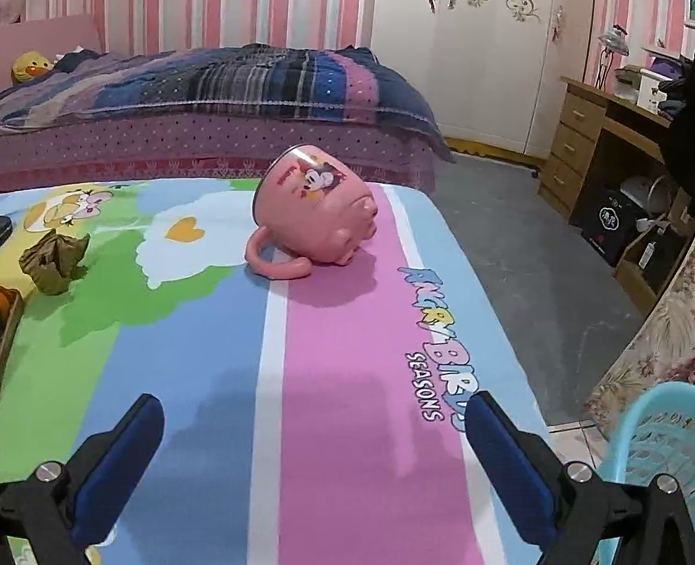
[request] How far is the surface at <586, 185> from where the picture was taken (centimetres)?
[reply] approx. 157 centimetres
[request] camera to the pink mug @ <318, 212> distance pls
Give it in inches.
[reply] approx. 10 inches
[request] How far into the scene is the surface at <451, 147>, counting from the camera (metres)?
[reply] approx. 2.35 metres
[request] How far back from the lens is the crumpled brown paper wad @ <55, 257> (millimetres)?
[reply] approx. 204 millimetres
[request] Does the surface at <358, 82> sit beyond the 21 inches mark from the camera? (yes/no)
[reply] yes
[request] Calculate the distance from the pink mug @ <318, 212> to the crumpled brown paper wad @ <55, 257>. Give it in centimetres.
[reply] approx. 20 centimetres
